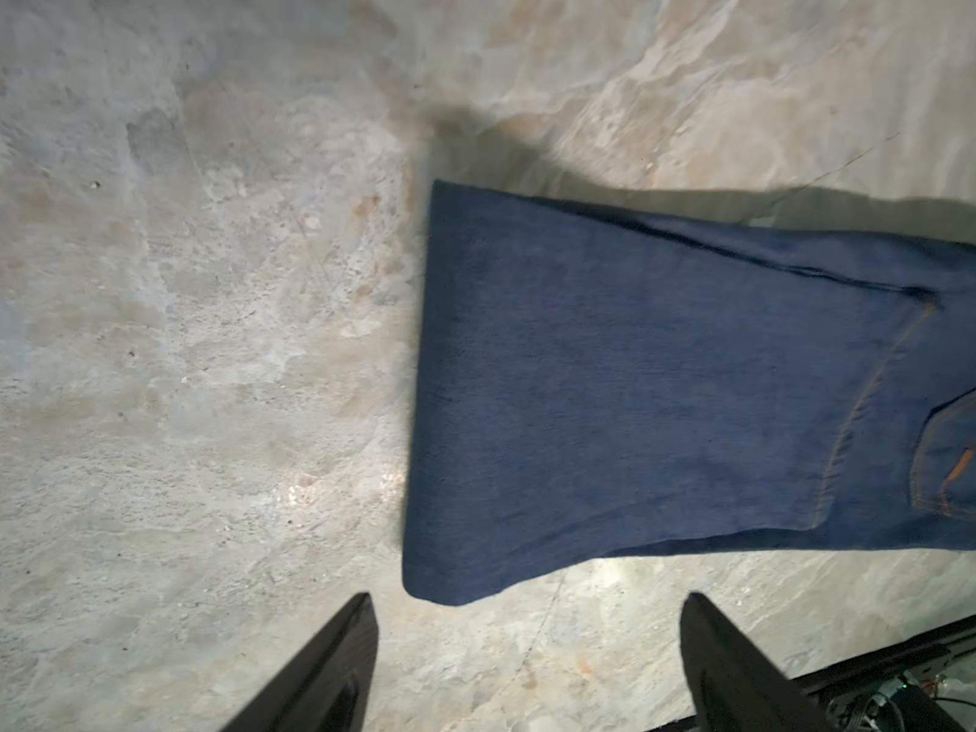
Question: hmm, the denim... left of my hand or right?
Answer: Right.

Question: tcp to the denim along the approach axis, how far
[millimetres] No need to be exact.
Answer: 143 millimetres.

